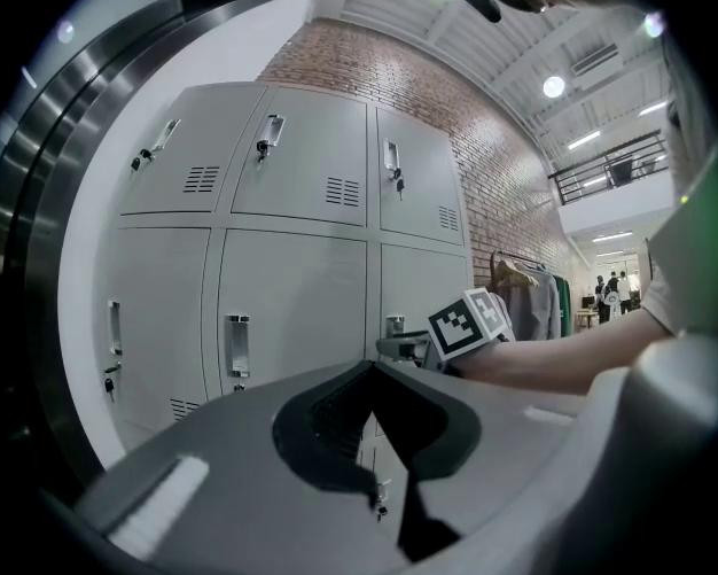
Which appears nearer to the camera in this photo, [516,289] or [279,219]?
[279,219]

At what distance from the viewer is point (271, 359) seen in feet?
0.819

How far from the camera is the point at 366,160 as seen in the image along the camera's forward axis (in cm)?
32.6

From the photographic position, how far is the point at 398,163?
352mm

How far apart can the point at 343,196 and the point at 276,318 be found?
9.74 inches

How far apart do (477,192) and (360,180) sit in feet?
4.163

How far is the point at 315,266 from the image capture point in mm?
282

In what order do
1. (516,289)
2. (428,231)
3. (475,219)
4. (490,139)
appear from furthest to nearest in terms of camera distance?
(490,139) → (475,219) → (516,289) → (428,231)

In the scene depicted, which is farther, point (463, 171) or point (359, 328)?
point (463, 171)

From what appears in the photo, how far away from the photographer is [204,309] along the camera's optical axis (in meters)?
0.214

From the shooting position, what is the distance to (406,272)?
1.122 feet

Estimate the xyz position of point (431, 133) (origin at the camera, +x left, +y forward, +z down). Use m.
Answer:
(-0.239, 0.419, -0.497)

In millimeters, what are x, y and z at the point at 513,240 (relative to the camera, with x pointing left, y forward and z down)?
(-1385, 1218, -405)

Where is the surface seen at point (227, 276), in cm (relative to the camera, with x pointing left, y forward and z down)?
(20.2, 22.9, -1.6)

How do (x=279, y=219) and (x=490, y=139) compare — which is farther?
(x=490, y=139)

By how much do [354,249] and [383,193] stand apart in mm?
146

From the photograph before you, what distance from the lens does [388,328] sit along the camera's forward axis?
321 mm

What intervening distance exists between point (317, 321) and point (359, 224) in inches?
7.57

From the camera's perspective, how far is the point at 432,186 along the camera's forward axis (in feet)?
1.285

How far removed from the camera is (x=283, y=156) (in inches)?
10.36

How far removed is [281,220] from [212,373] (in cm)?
27.5

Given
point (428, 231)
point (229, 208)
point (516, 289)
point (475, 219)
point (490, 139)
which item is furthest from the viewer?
point (490, 139)

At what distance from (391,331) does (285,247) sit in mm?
242
